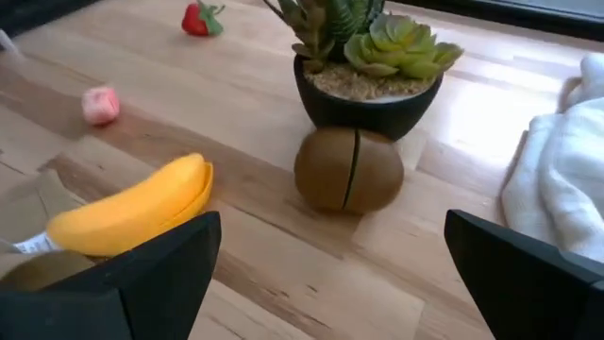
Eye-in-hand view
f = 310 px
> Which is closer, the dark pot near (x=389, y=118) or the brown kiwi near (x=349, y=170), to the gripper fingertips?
brown kiwi
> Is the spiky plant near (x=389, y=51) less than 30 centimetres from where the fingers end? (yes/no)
yes
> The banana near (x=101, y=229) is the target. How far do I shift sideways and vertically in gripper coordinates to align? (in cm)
12.2 to the left and 3.1 down
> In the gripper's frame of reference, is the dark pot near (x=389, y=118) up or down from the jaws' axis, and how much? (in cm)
2.0 up
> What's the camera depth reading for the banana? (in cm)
16.3
